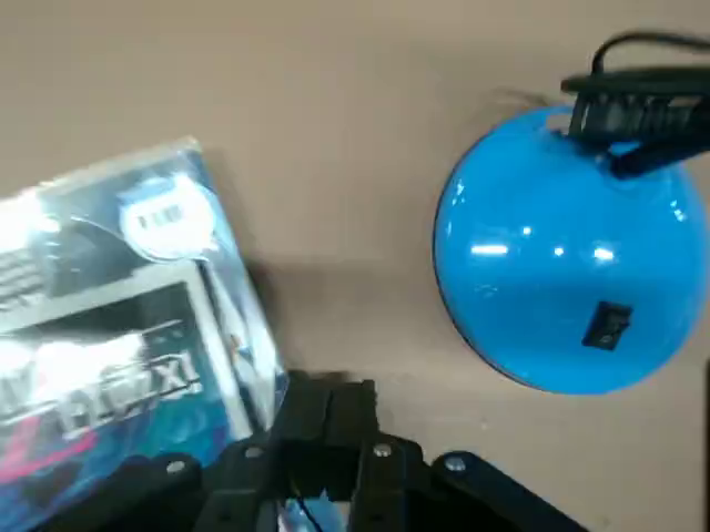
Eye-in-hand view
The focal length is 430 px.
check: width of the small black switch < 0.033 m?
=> Yes
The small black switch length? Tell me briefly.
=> The length of the small black switch is about 0.021 m.
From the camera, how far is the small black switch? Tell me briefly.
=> From the viewpoint of this photo, the small black switch is 0.185 m away.
